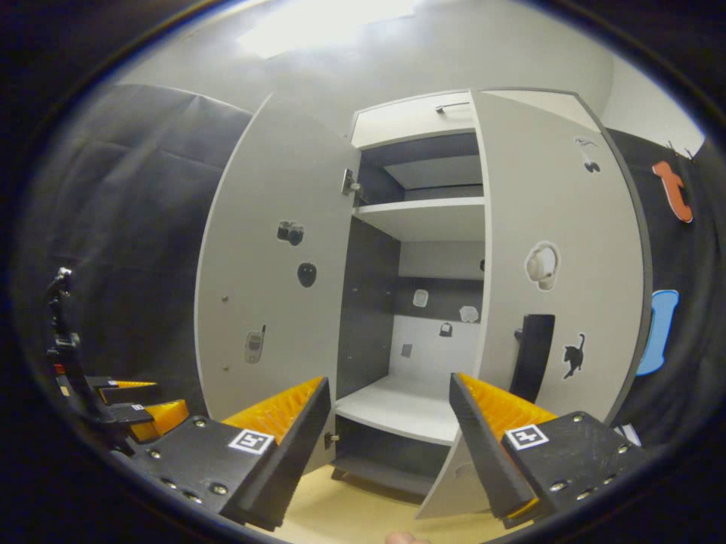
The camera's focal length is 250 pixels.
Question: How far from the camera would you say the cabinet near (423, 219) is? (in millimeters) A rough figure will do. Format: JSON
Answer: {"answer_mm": 433}

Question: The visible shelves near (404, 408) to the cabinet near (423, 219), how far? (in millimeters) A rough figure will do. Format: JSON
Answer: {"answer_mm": 447}

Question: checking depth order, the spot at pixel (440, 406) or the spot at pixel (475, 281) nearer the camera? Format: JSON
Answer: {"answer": "spot at pixel (440, 406)"}

